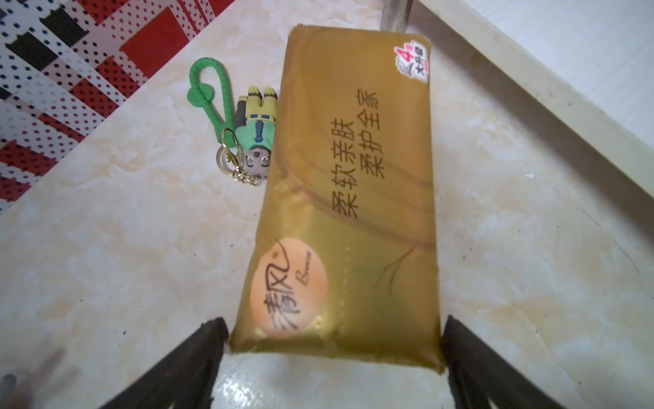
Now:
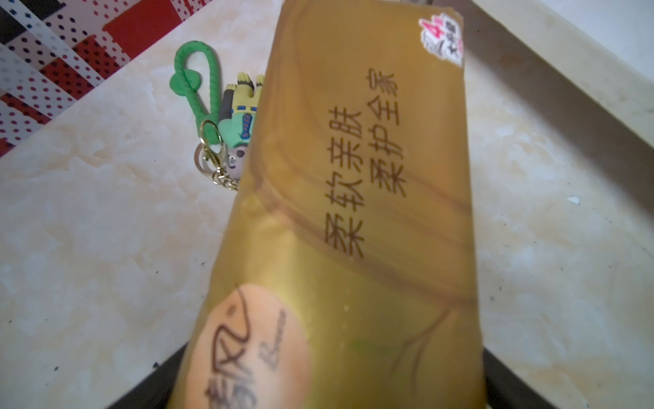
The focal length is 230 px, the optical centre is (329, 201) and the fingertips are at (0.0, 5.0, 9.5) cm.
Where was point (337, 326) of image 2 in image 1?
[342, 259]
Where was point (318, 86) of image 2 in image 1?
[319, 104]
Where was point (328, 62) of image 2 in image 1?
[325, 85]
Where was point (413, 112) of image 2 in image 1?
[390, 120]
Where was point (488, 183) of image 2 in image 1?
[461, 166]
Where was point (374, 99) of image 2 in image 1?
[362, 112]
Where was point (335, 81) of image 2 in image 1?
[331, 99]
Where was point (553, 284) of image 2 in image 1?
[512, 243]
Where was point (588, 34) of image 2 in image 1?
[523, 47]
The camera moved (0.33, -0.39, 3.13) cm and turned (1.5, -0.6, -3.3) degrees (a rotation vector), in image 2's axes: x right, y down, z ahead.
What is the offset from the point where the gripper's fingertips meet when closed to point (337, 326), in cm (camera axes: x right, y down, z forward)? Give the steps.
In image 1: (342, 259)
Lens distortion: small
Corrected for the turn = (342, 259) rotated by (-1.5, 0.6, 3.3) degrees = (341, 266)
Parallax in y = 266 - 326 = -60 px
Pixels from centre = 266 - 201 = 65 px
Depth = (focal length * move down - pixels from centre * move ahead) / parallax = (230 * (-0.39) - 65 * 3.13) / (-60) = (-89.7 - 203.45) / (-60) = -293.15 / (-60) = 4.9 cm
Right of the camera: about 0.2 cm
Down from the camera: about 2.5 cm
Offset = (right, down, depth) - fingertips = (0.2, 2.5, 4.9) - (0.0, 5.0, 9.5) = (0.2, -2.5, -4.6) cm
Is that point where the fingertips would close? no
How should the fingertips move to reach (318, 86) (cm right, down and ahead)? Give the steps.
In image 1: (319, 104)
Lens distortion: small
Corrected for the turn = (319, 104) rotated by (-1.5, 0.6, 3.3) degrees = (327, 111)
Parallax in y = 111 - 86 = 25 px
Pixels from centre = 111 - 201 = -90 px
Depth = (focal length * move down - pixels from centre * move ahead) / parallax = (230 * (-0.39) - (-90) * 3.13) / 25 = (-89.7 - (-281.7)) / 25 = 192 / 25 = 7.7 cm
Right of the camera: about -0.4 cm
Down from the camera: about -3.6 cm
Offset = (right, down, depth) - fingertips = (-0.4, -3.6, 7.7) - (0.0, 5.0, 9.5) = (-0.4, -8.6, -1.8) cm
Is that point where the fingertips would close? no
